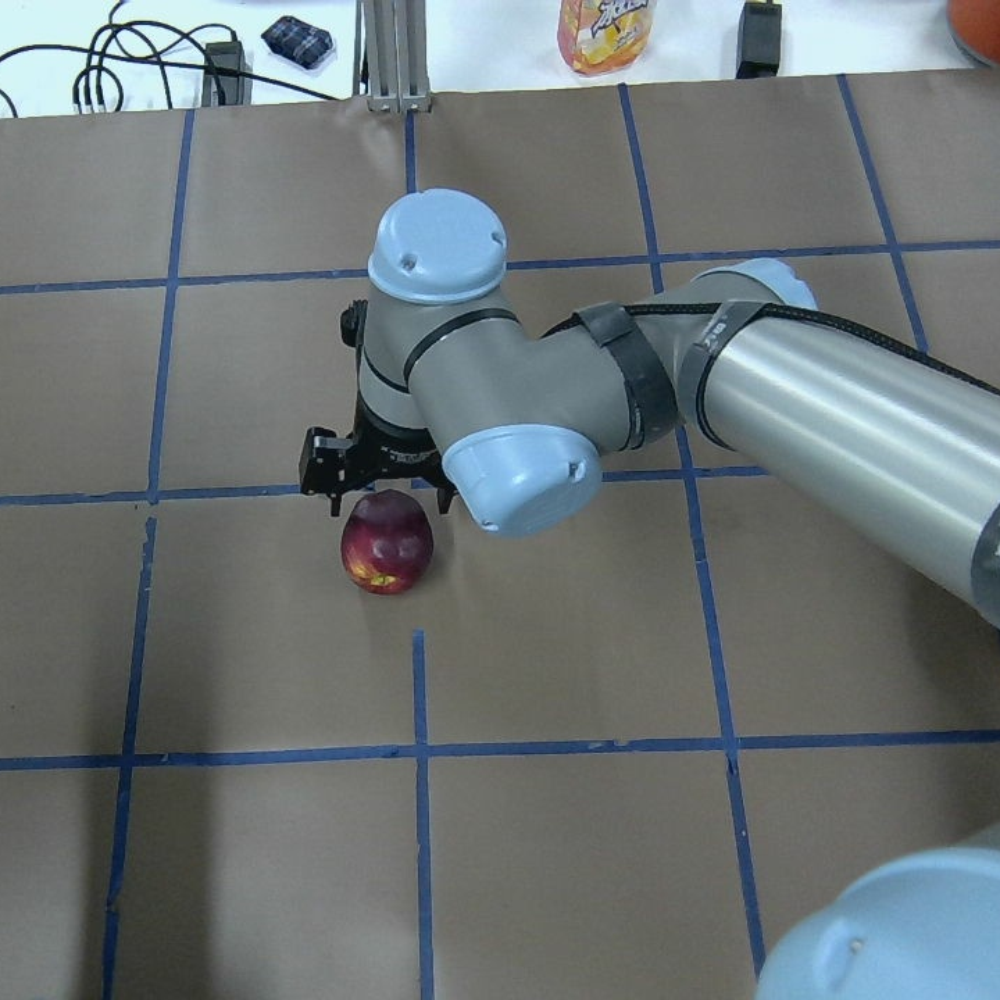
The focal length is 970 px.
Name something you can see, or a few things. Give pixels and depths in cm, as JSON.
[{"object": "black power adapter", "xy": [236, 89], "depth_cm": 116.6}, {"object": "dark blue checkered pouch", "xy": [306, 45], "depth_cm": 121.0}]
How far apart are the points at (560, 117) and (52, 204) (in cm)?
55.6
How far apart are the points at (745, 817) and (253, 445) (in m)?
0.53
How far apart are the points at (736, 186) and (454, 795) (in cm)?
67.4
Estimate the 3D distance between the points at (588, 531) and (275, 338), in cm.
35.7
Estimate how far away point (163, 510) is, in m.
0.89
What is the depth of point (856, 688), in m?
0.79
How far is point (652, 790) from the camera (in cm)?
76.6
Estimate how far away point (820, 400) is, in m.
0.43
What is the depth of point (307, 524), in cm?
87.2
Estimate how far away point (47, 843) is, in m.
0.77
